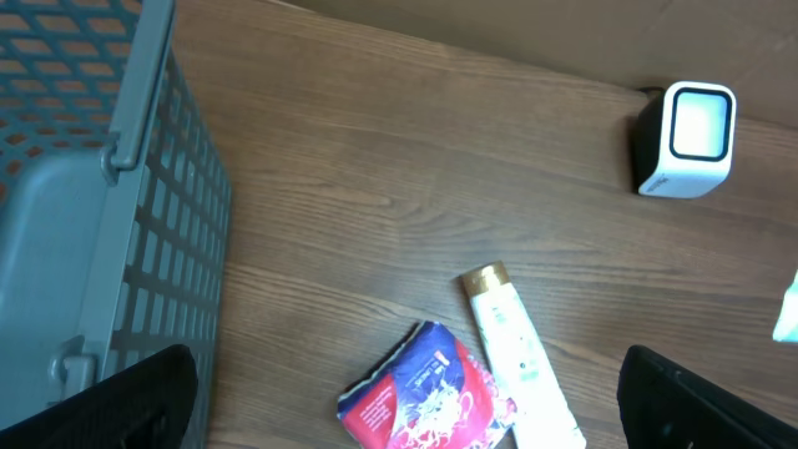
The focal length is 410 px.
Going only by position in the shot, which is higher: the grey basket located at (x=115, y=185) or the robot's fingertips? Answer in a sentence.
In the shot, the grey basket located at (x=115, y=185) appears higher than the robot's fingertips.
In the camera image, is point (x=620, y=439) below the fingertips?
Yes.
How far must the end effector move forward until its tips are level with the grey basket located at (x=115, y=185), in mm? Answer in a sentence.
To be level with the grey basket located at (x=115, y=185), the gripper must still advance 125 mm.
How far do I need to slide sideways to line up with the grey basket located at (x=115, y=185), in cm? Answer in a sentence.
The left/right displacement of the grey basket located at (x=115, y=185) relative to the tool tip is 14.7 cm to the left.
